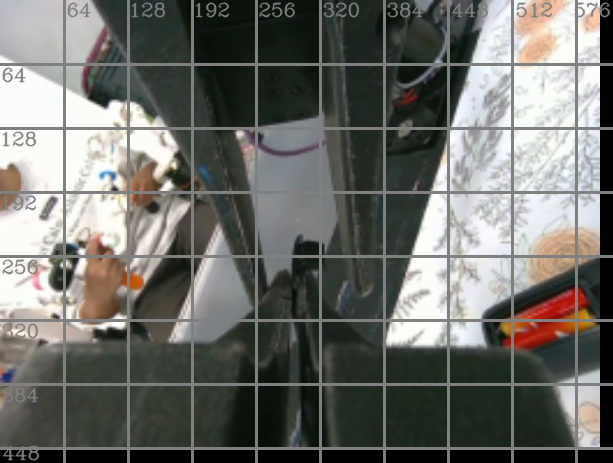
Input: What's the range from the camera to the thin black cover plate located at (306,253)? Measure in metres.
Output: 0.127 m
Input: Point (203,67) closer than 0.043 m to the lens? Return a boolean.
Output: false
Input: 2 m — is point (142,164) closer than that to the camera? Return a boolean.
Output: true
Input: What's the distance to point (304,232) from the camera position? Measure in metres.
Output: 0.471 m
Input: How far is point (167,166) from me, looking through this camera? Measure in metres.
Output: 0.998 m
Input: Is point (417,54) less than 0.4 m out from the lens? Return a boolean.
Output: true
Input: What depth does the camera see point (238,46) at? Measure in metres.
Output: 0.119 m
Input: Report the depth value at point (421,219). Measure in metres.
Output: 0.313 m
